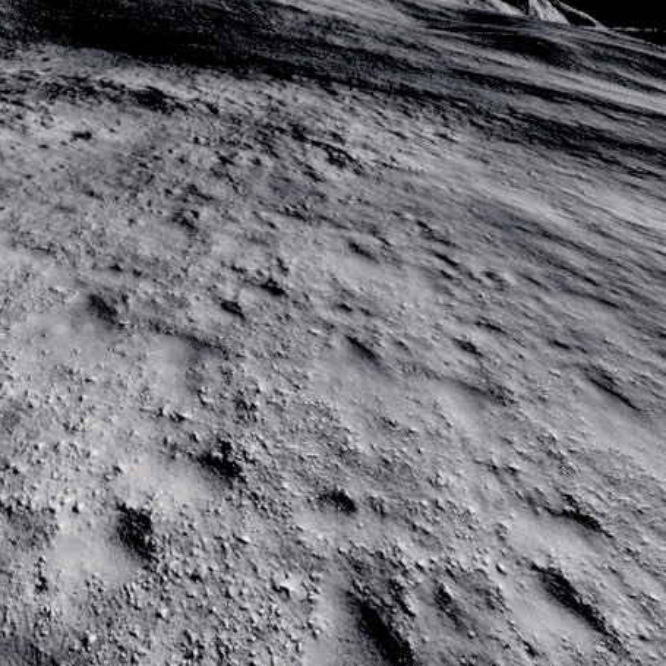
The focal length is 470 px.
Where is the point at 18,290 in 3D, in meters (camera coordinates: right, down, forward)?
(-4.85, -0.67, 7.26)

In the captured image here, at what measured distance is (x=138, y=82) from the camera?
2861cm

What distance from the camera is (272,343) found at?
7255mm

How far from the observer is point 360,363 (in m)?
7.21

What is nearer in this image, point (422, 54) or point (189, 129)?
point (189, 129)

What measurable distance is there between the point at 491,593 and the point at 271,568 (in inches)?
82.3

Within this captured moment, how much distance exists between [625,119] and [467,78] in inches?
626

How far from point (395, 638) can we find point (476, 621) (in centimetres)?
79

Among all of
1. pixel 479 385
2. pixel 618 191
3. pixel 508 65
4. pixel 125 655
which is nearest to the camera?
pixel 125 655

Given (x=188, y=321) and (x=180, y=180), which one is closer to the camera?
(x=188, y=321)

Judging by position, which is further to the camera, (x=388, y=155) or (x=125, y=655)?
(x=388, y=155)

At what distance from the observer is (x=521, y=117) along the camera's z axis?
33.1m

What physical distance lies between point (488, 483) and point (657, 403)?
416 centimetres

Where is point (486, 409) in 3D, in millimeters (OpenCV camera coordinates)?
(2240, 1089, 6842)

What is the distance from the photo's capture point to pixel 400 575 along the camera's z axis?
4521 mm

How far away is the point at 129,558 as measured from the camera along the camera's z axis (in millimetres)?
4206

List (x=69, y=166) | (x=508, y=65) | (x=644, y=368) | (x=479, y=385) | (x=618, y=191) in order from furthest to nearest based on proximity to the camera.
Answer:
(x=508, y=65), (x=618, y=191), (x=69, y=166), (x=644, y=368), (x=479, y=385)

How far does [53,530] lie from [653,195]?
26409 mm

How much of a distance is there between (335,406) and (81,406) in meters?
3.08

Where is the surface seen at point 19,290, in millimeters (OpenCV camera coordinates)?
(-4833, -674, 7268)

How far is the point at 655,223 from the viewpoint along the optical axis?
716 inches

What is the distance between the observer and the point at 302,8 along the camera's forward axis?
2928 inches

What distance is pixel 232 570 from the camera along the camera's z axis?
4.28m
